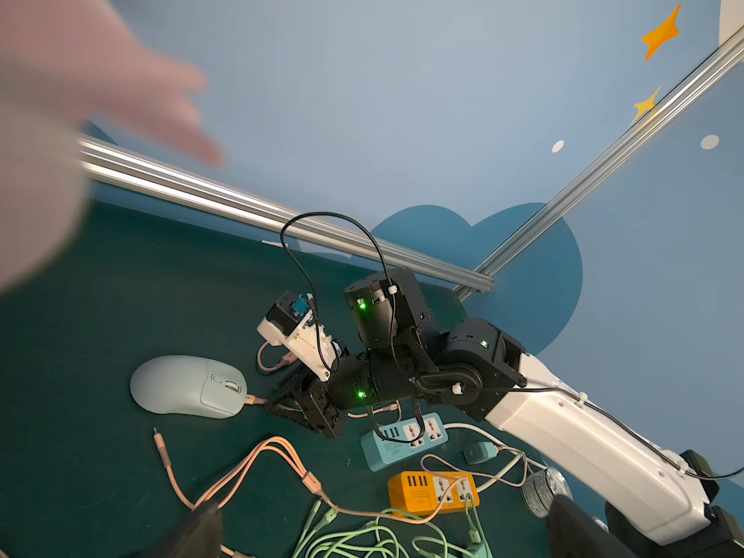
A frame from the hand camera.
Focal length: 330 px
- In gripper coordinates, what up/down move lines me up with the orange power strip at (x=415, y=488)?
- Down by 30.3 centimeters.
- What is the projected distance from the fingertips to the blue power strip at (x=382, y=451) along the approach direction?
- 25.4 centimeters.
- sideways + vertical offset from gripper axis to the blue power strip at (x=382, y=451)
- Left by 0.3 centimeters and down by 26.2 centimeters.
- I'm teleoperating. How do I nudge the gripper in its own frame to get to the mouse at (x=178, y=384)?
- Left by 20.5 centimeters, down by 11.5 centimeters and forward by 20.0 centimeters.
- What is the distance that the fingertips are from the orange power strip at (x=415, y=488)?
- 38.4 centimeters.
